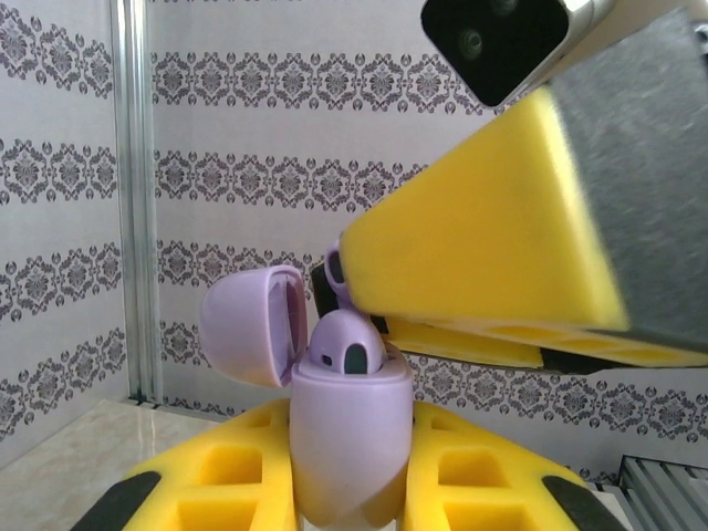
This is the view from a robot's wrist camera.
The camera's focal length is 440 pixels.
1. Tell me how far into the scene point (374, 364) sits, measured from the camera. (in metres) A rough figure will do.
About 0.07 metres from the camera.
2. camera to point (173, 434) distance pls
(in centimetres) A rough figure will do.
The depth is 58 centimetres.
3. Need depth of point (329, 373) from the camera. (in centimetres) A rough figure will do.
Depth: 7 centimetres.
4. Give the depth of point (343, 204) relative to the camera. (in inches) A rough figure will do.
24 inches, roughly.
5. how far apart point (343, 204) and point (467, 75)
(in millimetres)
Estimated: 461 millimetres.
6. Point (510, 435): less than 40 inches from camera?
Yes
